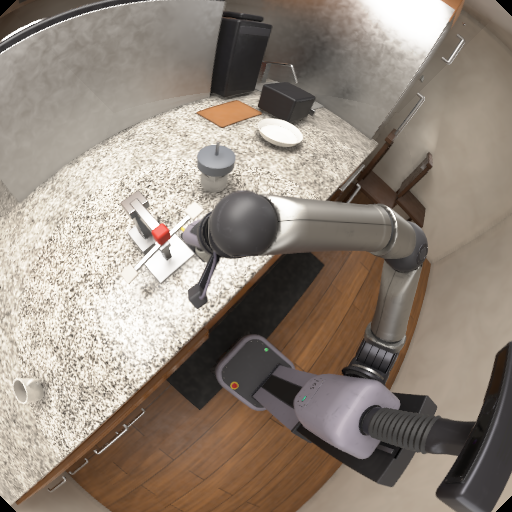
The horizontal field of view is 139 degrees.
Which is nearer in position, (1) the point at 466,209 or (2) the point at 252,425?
(2) the point at 252,425

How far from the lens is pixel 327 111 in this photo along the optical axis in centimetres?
145.6

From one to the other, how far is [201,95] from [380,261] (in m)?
2.283

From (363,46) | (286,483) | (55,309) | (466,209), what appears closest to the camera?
(55,309)

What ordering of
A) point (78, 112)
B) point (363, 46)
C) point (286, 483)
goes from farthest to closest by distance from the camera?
point (286, 483)
point (363, 46)
point (78, 112)

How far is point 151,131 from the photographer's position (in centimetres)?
90.1

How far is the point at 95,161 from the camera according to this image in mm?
752

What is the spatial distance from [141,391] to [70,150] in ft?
3.730

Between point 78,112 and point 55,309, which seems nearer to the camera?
point 55,309

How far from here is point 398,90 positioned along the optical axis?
963mm

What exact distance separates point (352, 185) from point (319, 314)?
1.805 m

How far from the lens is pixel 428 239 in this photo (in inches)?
84.68

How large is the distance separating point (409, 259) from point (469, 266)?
2446 mm

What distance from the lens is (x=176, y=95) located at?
0.955 meters

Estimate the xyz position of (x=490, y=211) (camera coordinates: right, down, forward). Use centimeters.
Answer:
(263.5, -50.0, 126.6)

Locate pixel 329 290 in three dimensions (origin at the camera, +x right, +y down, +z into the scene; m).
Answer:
(0.645, 0.303, 1.763)

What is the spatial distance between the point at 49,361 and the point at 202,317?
0.594 m

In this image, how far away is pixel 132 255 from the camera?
62.9 centimetres

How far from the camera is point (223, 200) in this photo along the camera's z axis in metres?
0.197

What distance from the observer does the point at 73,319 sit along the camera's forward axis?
1.601ft

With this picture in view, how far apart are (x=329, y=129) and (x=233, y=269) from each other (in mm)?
1288

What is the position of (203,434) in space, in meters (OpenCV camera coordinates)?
(-0.368, 1.253, 1.078)

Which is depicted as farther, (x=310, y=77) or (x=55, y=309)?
(x=310, y=77)
